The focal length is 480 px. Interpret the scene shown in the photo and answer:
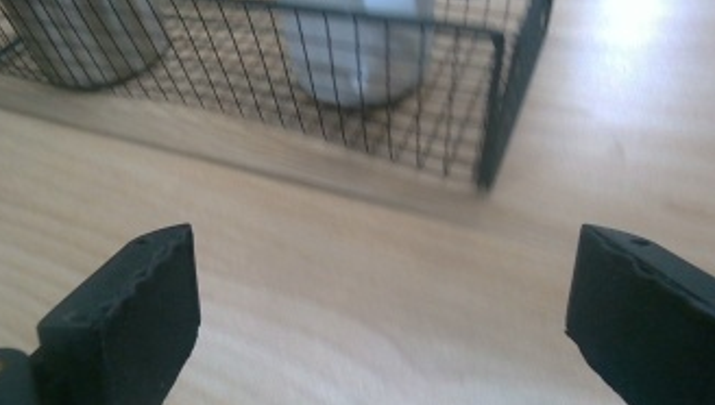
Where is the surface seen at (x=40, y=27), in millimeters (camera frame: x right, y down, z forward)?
(-186, -103, 274)

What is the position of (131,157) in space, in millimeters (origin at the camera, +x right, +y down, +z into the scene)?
(-126, -25, 260)

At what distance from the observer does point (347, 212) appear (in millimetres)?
220

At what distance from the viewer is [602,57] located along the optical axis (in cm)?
27.8

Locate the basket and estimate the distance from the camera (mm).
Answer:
(491, 81), 174 mm

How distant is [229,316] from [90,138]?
161mm

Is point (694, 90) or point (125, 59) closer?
point (694, 90)

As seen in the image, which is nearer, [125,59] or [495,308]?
[495,308]

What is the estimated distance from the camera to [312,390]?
166 millimetres

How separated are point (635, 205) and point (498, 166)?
60 mm

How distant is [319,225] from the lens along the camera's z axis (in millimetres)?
216

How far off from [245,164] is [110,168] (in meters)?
0.08

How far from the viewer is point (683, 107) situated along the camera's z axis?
24.5 centimetres

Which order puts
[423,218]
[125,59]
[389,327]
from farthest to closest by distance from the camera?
[125,59], [423,218], [389,327]

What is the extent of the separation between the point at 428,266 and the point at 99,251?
152 mm

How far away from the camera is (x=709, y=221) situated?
199mm

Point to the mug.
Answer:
(349, 35)

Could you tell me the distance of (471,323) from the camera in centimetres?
17.8

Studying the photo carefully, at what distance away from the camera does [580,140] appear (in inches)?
9.32
